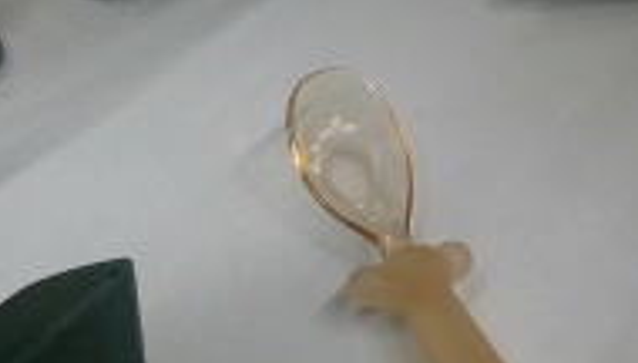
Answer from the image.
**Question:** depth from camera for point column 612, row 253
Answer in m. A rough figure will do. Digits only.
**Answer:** 0.16

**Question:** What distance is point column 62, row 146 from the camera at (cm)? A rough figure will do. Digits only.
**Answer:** 18

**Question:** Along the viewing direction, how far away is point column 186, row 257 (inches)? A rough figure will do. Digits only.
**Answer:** 6

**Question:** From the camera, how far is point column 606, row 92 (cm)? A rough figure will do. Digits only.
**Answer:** 20

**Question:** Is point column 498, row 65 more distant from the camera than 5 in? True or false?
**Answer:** true

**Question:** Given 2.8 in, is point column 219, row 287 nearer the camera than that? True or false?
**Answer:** false

